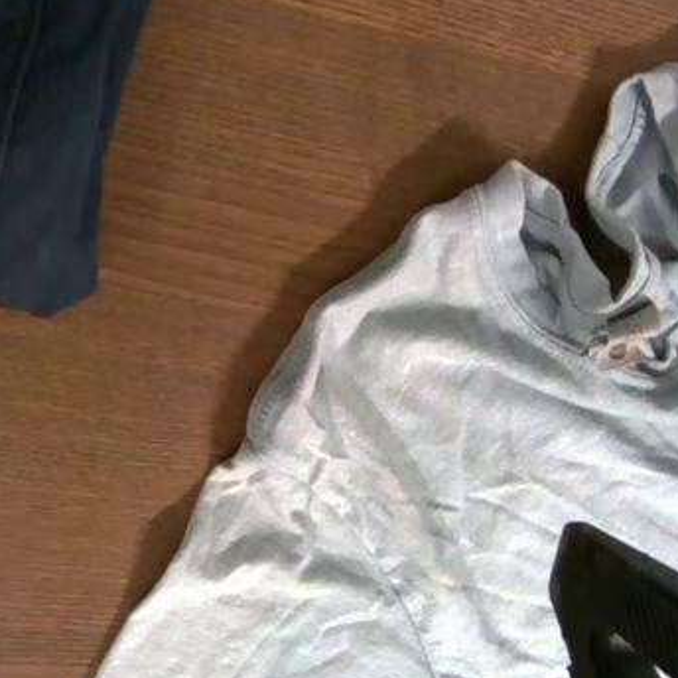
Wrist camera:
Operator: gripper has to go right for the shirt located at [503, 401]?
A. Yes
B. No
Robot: A
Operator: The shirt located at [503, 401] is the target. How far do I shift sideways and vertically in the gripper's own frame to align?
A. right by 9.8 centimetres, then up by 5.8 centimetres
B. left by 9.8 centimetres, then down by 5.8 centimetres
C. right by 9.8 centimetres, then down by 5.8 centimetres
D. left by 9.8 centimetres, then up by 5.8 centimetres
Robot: C
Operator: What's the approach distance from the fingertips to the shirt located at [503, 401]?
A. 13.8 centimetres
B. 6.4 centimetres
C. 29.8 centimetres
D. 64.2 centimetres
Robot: A
